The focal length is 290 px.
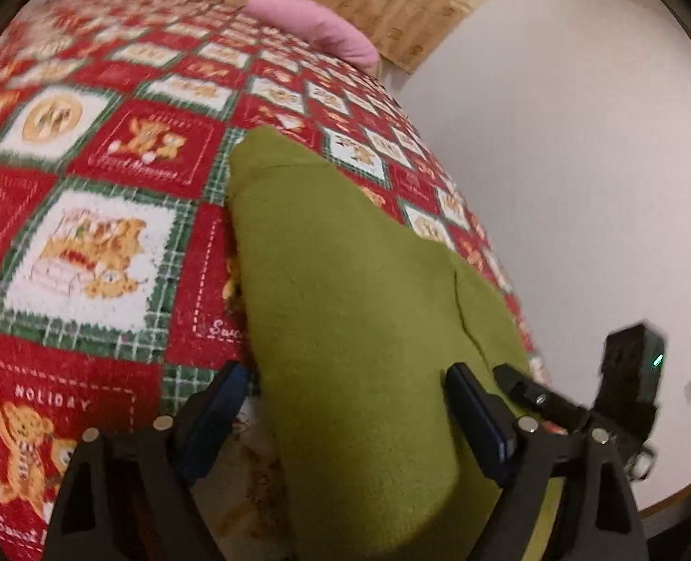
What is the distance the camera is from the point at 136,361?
0.269 feet

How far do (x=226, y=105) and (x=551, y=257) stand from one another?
135.9 cm

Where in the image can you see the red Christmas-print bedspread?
(96,232)

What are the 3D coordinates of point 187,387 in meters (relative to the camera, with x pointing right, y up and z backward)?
(-0.059, -0.040, -0.090)

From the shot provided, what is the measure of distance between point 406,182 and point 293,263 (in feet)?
0.923

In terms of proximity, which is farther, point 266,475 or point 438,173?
point 438,173

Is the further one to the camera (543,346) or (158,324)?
(543,346)

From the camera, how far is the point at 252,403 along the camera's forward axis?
10.2 cm

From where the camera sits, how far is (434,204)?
1.203 feet

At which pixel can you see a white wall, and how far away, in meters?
(562, 181), 1.022 meters

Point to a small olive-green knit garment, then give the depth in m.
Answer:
(343,297), 0.098 m

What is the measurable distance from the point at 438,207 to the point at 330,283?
316mm

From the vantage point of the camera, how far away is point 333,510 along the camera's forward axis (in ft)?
0.210

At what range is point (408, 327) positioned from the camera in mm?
109

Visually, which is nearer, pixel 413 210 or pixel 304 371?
pixel 304 371

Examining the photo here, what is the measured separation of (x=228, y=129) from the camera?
0.191 meters

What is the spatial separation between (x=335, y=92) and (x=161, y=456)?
55.8cm

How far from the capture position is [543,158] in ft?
3.644

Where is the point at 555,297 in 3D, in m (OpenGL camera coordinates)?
(0.940, -0.066, -1.028)

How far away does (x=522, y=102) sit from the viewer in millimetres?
1190
